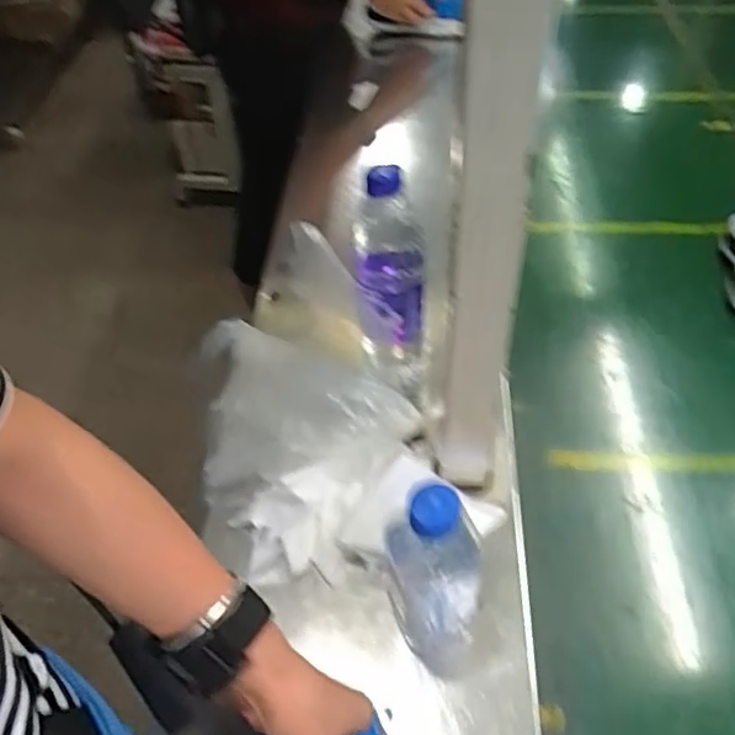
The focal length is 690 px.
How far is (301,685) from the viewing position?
0.401 metres

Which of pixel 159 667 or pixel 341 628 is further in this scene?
pixel 341 628

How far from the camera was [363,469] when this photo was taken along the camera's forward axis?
1.931ft

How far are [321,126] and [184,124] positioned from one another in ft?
3.120

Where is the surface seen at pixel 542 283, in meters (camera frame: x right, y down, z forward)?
(0.209, -0.100, 0.816)

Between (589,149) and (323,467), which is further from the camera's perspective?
(589,149)

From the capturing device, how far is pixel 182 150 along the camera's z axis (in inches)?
78.09

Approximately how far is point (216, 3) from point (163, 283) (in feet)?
3.725

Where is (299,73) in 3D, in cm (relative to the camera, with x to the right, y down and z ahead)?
(-10.8, -47.2, 110.3)

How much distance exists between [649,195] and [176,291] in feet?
4.536

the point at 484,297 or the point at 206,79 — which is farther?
the point at 206,79

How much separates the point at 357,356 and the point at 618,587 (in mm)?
302

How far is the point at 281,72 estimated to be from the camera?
111.2 cm

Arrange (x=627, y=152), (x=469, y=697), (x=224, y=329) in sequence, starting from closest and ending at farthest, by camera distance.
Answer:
1. (x=469, y=697)
2. (x=224, y=329)
3. (x=627, y=152)

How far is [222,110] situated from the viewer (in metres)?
1.792

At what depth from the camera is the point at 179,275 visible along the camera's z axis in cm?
205.1

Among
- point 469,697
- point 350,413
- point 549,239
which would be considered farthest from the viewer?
point 549,239

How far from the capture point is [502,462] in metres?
0.607

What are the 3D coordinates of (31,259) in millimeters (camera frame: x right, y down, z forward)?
(-1051, -339, 2183)

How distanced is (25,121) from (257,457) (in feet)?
7.087

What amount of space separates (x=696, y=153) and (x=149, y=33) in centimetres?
130.0

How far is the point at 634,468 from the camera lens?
0.623 meters

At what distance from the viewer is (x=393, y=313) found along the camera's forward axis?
23.55 inches
